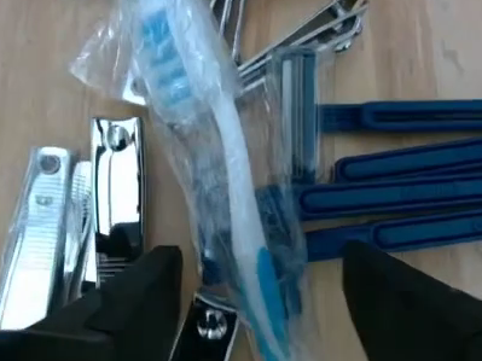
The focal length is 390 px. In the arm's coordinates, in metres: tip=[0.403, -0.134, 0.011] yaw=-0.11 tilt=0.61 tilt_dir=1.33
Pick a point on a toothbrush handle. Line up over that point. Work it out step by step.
Toothbrush handle: at (245, 252)
Going straight down, the gripper lands at: (260, 252)
Error right in the picture: about -0.005 m
Error up in the picture: about -0.001 m
Picture right, in the arm's axes = (cos(yaw), sin(yaw)) = (cos(-0.11), sin(-0.11)) = (0.994, -0.110)
Picture up, in the arm's axes = (-sin(yaw), cos(yaw)) = (0.110, 0.994)
Move = error right * picture right + error up * picture up = -0.005 * (0.994, -0.110) + (-0.001) * (0.110, 0.994) = (-0.005, 0.000) m
New position = tip + move = (0.403, -0.134) + (-0.005, 0.000) = (0.398, -0.134) m
Length of the move = sqrt((-0.005)^2 + 0.000^2) = 0.005 m
Lined up to begin with (within 0.02 m)? 0.005 < 0.02, so yes
